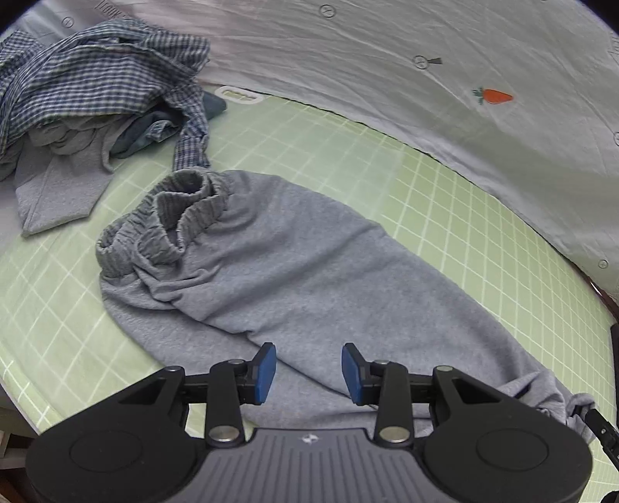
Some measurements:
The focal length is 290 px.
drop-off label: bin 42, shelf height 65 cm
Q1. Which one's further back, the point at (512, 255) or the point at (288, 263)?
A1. The point at (512, 255)

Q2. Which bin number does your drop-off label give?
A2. The drop-off label gives bin 42.

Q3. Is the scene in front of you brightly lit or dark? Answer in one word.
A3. Bright

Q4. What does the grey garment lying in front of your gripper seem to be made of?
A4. It seems to be made of a soft knitted fabric.

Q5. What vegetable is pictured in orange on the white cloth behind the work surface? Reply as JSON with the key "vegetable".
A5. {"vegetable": "carrot"}

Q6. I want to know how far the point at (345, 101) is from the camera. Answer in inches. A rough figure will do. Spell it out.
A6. Eighteen inches

